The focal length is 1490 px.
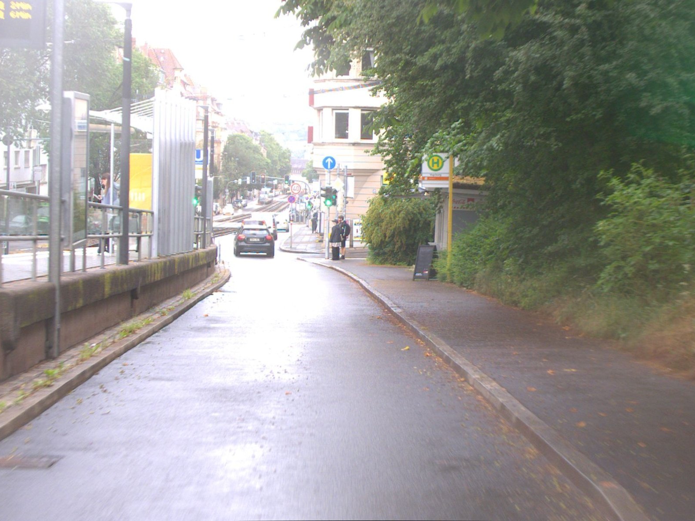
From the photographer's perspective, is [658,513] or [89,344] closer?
[658,513]

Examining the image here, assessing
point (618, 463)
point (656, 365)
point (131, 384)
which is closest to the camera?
point (618, 463)

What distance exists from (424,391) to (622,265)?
8477mm

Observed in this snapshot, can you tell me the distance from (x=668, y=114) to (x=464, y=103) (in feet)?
13.6

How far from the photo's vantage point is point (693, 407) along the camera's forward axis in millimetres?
12061

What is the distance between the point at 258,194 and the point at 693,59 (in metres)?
55.6

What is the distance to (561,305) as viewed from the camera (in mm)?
24134

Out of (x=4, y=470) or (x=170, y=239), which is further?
(x=170, y=239)

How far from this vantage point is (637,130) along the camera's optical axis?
20.3 m

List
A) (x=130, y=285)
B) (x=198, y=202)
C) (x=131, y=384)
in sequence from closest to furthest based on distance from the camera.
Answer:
(x=131, y=384) → (x=130, y=285) → (x=198, y=202)

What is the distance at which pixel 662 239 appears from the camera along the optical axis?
18.2 metres

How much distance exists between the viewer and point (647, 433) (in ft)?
34.3

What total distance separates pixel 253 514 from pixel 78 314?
9116 millimetres

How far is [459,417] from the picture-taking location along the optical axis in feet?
39.8

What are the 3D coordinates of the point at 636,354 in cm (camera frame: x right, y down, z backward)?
(328, 107, -1691)

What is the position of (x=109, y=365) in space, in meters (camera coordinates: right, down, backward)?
(-2.47, 1.08, -15.45)

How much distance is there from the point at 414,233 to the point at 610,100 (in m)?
34.7

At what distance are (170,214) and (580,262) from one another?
25.7 ft

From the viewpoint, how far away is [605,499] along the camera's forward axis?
322 inches

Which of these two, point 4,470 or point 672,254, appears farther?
point 672,254

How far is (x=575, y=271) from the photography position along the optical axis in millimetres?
25505

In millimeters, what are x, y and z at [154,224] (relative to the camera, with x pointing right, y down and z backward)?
(-3332, -617, -25776)

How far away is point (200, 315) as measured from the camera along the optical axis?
25628mm
